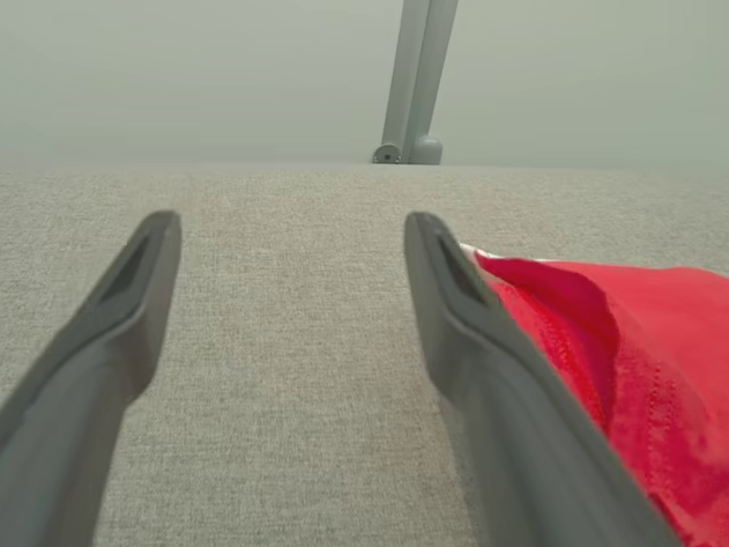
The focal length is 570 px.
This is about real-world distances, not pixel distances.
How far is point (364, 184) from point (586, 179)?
0.578 feet

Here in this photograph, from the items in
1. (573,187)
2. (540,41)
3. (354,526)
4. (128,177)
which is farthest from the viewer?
(540,41)

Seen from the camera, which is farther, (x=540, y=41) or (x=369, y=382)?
(x=540, y=41)

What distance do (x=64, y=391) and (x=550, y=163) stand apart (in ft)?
2.726

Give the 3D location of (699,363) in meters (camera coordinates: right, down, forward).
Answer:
(0.113, 0.029, 0.215)

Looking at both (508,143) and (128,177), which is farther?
(508,143)

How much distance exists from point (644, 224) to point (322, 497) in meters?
0.290

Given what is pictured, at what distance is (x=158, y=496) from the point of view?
19.6 cm

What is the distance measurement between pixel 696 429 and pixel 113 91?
636 millimetres

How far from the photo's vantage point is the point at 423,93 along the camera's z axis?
71.8cm

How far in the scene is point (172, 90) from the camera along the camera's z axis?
632 millimetres

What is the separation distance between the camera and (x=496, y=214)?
0.376m

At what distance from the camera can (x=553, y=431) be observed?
0.072 m

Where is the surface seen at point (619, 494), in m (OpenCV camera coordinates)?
(0.026, 0.023, 0.066)

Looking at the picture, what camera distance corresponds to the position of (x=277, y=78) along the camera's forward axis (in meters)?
0.653

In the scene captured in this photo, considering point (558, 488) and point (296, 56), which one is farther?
point (296, 56)

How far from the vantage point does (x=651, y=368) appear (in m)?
0.184

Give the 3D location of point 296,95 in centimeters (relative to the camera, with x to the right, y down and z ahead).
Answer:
(-8.1, -21.9, 67.2)

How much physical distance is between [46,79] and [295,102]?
0.973 ft

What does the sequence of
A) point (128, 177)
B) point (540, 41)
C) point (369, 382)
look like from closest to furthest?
point (369, 382), point (128, 177), point (540, 41)

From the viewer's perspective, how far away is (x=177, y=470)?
0.205 m

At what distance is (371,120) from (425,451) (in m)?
0.555

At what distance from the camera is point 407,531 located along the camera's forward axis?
206 mm
